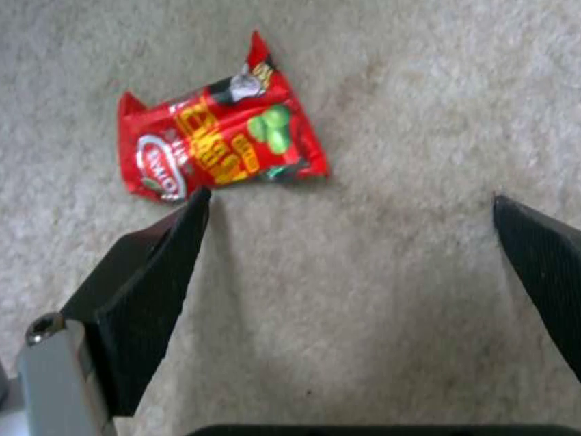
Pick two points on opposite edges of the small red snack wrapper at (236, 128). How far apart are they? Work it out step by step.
Real size: about 7.5 cm
Endpoints: (124, 181), (298, 100)
Apparent size = sqrt((298 - 124)^2 + (181 - 100)^2) = 192 px
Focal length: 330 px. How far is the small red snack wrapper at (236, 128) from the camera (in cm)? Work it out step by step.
Depth = focal length * real size / apparent size = 330 * 7.5 / 192 = 12.9 cm
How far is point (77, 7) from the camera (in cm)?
15.6
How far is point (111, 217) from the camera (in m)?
0.142
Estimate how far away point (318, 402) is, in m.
0.126
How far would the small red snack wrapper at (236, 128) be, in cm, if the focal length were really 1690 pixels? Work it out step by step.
Depth = focal length * real size / apparent size = 1690 * 7.5 / 192 = 66.0 cm
